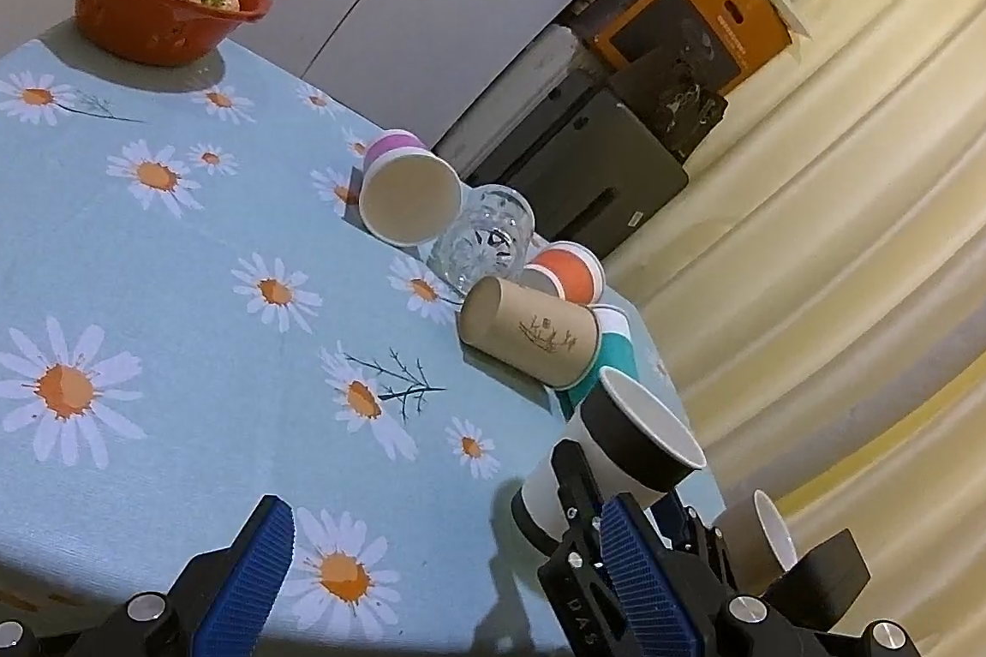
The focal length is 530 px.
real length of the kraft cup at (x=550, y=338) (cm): 10.2
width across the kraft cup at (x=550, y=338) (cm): 5.4
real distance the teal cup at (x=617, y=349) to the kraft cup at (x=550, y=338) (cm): 7.9
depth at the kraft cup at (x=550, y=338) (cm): 36.4
